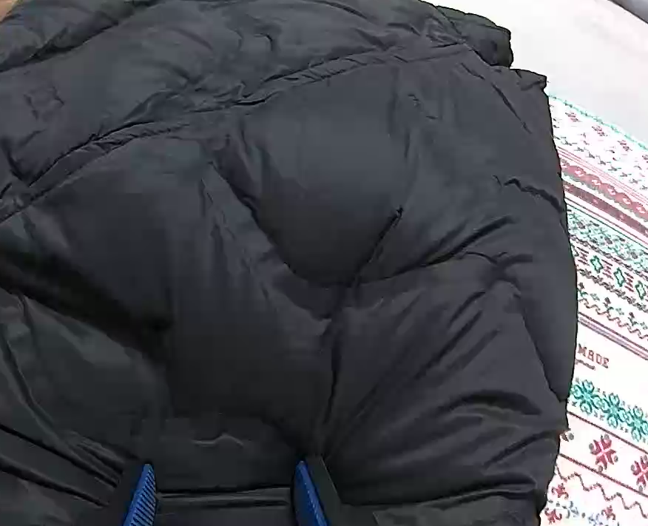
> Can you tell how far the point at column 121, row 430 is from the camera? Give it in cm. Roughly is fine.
11 centimetres.
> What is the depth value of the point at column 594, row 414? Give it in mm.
About 202 millimetres from the camera.
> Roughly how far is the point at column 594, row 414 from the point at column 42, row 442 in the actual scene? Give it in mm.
251 millimetres or so.
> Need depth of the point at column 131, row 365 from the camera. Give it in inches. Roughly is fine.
Estimated at 5 inches.
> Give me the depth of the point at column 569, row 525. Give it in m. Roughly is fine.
I'd say 0.16 metres.
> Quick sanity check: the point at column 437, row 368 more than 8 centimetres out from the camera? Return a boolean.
True
